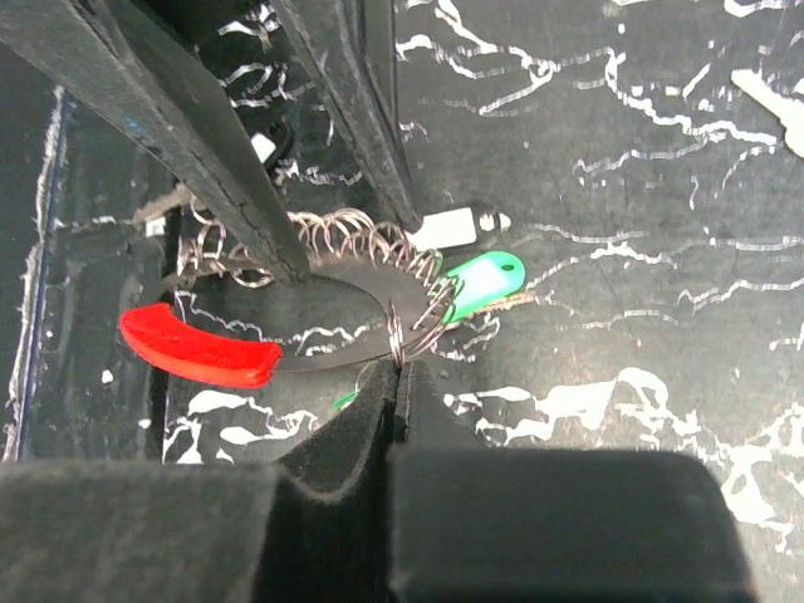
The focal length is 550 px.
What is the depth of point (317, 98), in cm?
26.0
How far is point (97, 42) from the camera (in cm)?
9.6
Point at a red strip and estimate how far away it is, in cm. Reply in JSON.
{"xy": [207, 358], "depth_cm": 16.0}
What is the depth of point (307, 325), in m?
0.241
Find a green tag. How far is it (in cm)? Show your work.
Pixel: (489, 275)
Edge pixels: (468, 261), (489, 302)
Size in the image = sqrt((489 - 468)^2 + (302 - 261)^2) = 46 px
Physical size: about 2.0 cm
Distance = focal length * physical size / size in the image = 550 * 2.0 / 46 = 23.9 cm
